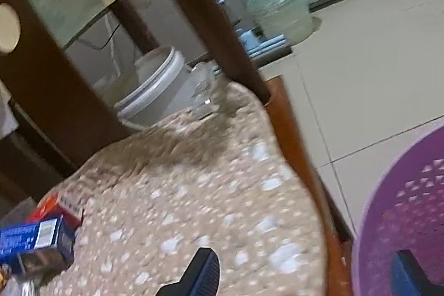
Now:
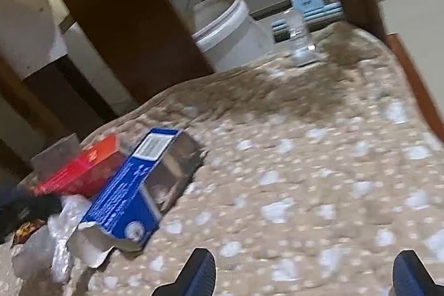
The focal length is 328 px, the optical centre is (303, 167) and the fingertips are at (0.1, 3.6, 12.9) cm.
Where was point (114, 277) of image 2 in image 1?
out of view
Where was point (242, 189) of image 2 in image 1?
[150, 231]
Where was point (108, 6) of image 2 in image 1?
[40, 90]
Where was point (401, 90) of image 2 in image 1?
[264, 131]
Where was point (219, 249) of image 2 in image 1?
[134, 279]
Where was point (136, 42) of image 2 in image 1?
[67, 118]
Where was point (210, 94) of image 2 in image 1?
[130, 154]
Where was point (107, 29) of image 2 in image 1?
[42, 108]
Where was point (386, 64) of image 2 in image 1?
[253, 110]
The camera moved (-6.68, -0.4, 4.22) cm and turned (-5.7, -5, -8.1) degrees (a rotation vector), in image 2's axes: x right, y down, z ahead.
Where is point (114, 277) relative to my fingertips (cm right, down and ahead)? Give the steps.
Same point in image 1: out of view, so can't triangulate
Depth ≈ 20.9 cm
Right of the camera ≈ -14.4 cm
Down from the camera ≈ 8.3 cm
From the fingertips = (right, down, depth) - fingertips = (-14.4, 8.3, 20.9) - (0.1, 3.6, 12.9) = (-14.5, 4.7, 8.0) cm
If I closed now, would that point be between the fingertips? no
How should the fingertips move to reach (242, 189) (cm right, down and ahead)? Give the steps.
Same point in image 1: (150, 231)
Lens distortion: too large to triangulate
Depth ≈ 21.7 cm
Right of the camera = (x - centre x) * depth / focal length = (242 - 303) * 21.7 / 328 = -4.0 cm
Down from the camera = (y - centre y) * depth / focal length = (189 - 167) * 21.7 / 328 = 1.5 cm
From the fingertips = (right, down, depth) - fingertips = (-4.0, 1.5, 21.7) - (0.1, 3.6, 12.9) = (-4.1, -2.1, 8.8) cm
If I closed now, would that point be between the fingertips? no
